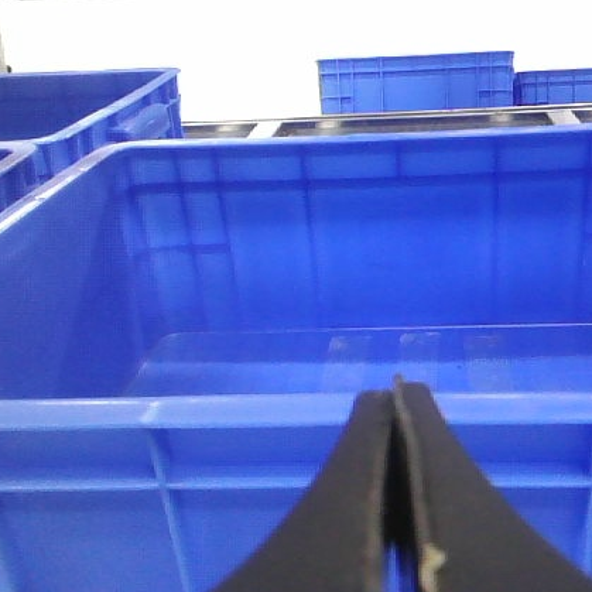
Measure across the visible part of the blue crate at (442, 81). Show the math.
Physical size ≈ 40.1 cm
Edges: (320, 87), (512, 78)
Size in pixels = √((512 - 320)² + (87 - 78)²) = 192 px
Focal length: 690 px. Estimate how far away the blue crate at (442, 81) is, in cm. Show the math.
Depth = focal length × physical size / size in pixels = 690 × 40.1 / 192 = 144.1 cm
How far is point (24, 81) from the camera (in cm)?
80.6
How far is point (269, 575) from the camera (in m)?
0.07
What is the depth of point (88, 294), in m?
0.45
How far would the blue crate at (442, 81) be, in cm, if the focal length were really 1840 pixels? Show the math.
Depth = focal length × physical size / size in pixels = 1840 × 40.1 / 192 = 384.3 cm
